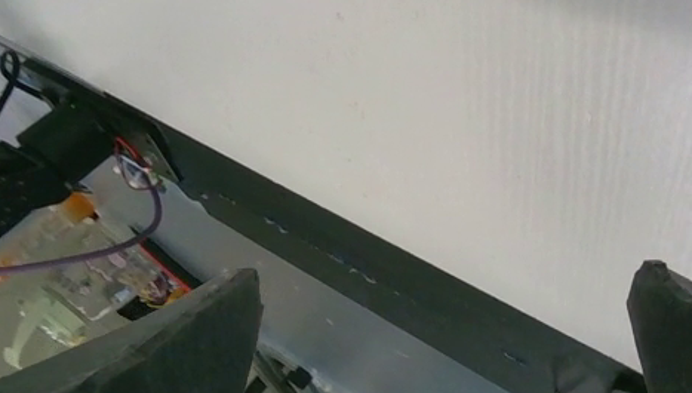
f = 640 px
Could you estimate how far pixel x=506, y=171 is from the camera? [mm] Roughly 276 millimeters.
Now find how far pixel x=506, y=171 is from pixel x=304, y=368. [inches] Roughly 28.0 inches.
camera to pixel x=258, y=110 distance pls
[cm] Roughly 39.9 centimeters.
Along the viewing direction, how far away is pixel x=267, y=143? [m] Roughly 0.427 meters.
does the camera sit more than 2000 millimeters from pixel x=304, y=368 No.
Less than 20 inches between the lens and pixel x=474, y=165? Yes.
